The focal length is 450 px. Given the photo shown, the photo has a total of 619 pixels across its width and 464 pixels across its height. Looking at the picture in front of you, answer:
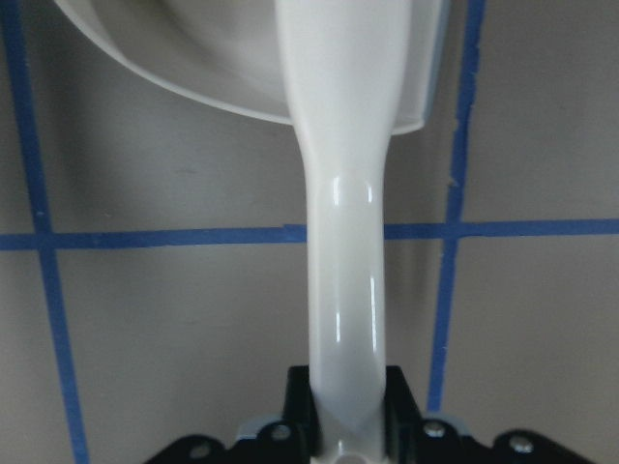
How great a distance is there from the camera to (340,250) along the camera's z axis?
0.417ft

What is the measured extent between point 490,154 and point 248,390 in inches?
8.37

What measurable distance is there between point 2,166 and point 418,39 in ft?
0.771

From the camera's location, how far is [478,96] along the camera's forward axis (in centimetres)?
25.0

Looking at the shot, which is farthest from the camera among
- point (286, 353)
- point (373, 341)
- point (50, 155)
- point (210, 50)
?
point (286, 353)

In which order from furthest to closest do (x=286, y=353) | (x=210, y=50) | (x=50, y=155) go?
(x=286, y=353), (x=50, y=155), (x=210, y=50)

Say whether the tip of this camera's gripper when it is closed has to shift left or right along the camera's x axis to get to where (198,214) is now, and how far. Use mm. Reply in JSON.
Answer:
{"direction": "left", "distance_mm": 78}

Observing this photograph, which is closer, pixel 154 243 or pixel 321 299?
pixel 321 299

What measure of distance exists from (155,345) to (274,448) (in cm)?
19.7

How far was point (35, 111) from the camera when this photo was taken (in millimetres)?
236

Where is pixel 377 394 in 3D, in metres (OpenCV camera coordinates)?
(0.018, 0.048, 0.130)

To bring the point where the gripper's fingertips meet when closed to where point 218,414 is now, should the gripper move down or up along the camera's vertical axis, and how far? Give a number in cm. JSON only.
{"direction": "down", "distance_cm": 6.4}

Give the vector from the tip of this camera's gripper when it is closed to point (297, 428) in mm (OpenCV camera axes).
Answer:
(-15, -9, -45)

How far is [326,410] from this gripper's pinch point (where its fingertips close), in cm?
3.2

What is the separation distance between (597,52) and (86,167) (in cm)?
29.1

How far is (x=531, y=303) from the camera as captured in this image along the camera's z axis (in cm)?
29.1

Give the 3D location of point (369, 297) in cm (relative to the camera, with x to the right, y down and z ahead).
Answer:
(1.6, 2.0, 12.8)

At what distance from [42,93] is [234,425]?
0.766 ft

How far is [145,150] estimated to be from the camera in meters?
0.246

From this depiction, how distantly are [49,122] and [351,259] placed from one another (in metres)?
0.199

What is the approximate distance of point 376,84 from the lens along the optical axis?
0.411 feet

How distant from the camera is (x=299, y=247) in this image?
0.269m

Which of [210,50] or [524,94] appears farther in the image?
[524,94]

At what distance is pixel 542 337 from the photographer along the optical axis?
0.980 ft

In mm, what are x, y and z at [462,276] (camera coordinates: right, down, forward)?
(93, 30, 282)

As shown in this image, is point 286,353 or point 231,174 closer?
point 231,174

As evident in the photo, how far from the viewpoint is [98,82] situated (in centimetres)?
23.4
